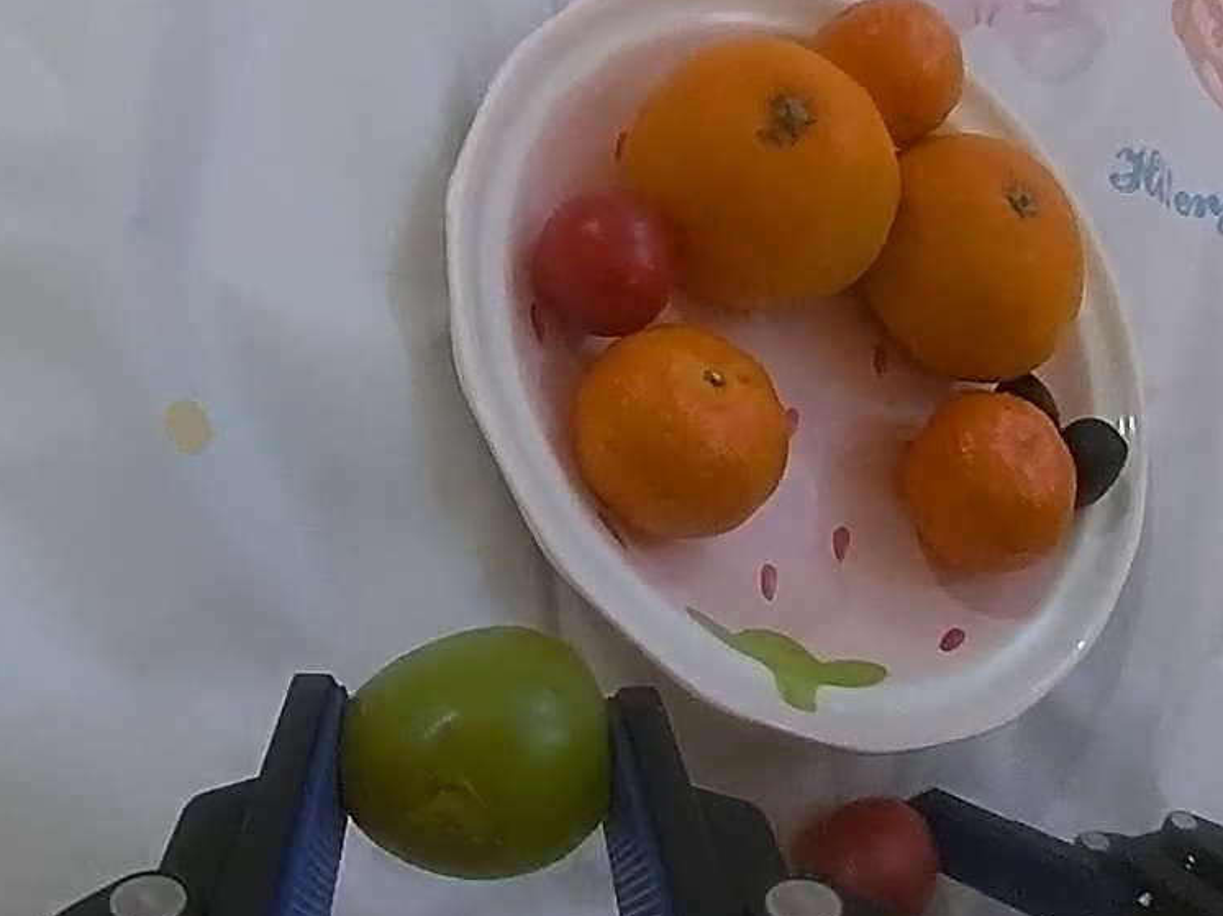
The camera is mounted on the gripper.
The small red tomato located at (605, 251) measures 1.2 inches across.
